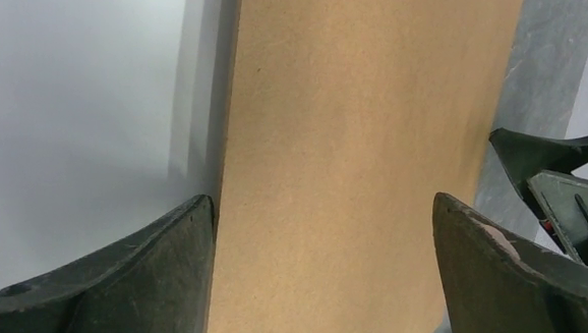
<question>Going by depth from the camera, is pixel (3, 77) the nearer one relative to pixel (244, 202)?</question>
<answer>Yep</answer>
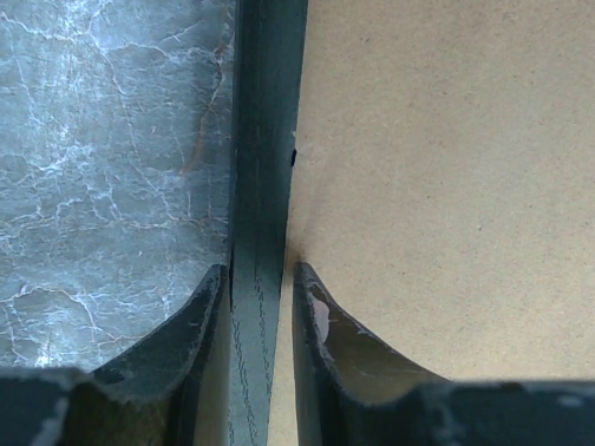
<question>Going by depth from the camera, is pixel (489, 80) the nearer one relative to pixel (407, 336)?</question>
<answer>Yep</answer>
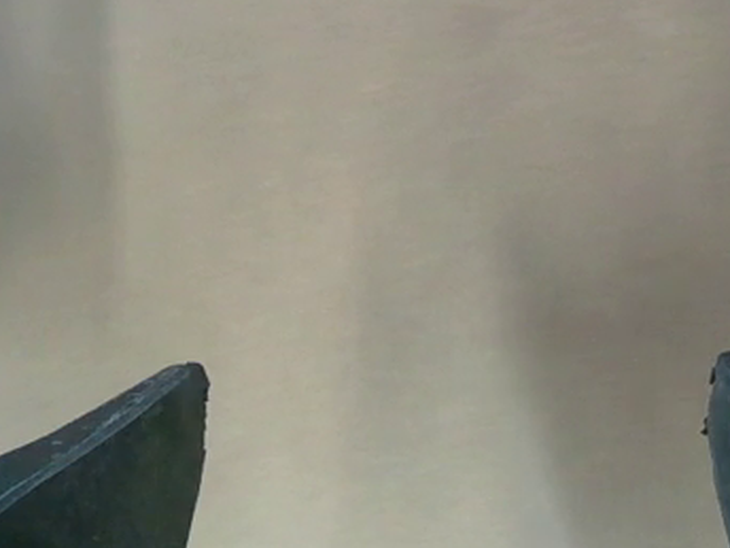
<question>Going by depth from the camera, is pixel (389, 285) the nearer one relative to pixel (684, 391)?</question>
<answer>Nope</answer>
